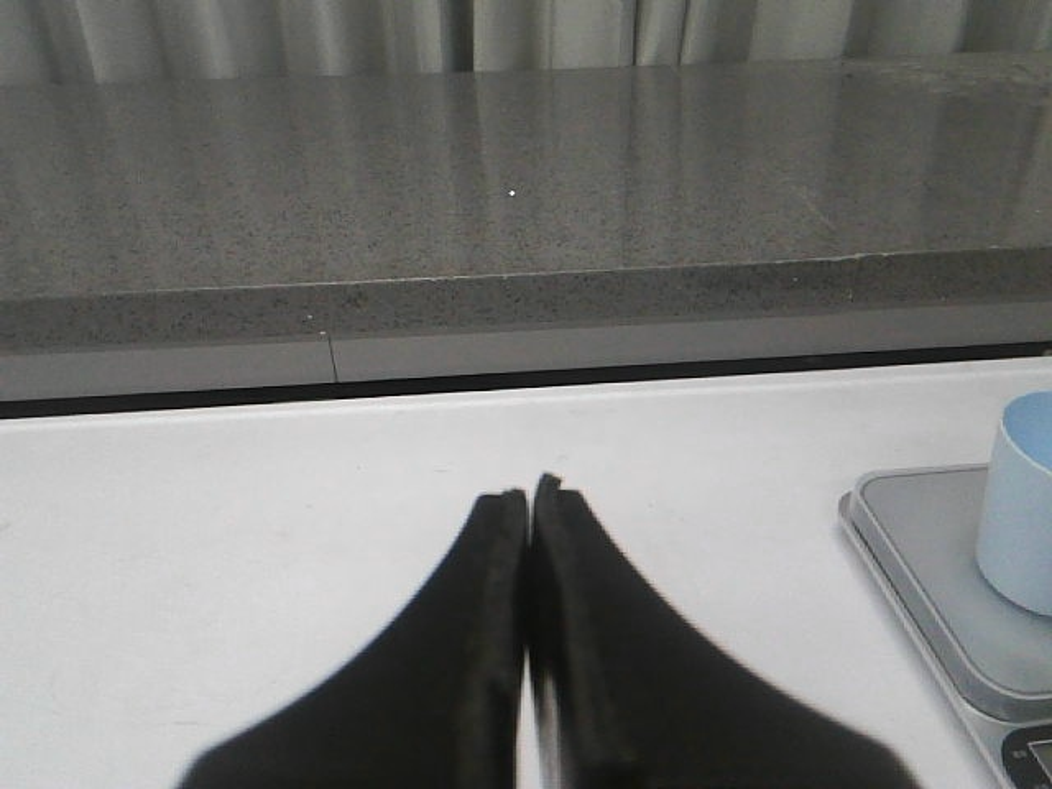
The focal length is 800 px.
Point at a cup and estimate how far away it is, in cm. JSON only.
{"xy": [1013, 551], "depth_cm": 36.3}
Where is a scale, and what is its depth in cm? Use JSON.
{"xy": [911, 521], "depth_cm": 42.2}
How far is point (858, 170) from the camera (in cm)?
72.2
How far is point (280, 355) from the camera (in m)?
0.582
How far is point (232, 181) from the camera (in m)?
0.730
